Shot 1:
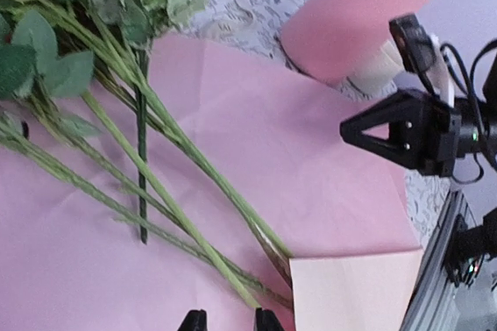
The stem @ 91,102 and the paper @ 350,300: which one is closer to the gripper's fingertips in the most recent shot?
stem
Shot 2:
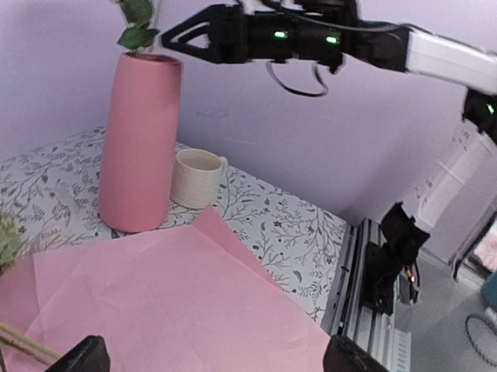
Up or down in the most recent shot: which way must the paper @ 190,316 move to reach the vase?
up
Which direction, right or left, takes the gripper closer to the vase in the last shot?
left
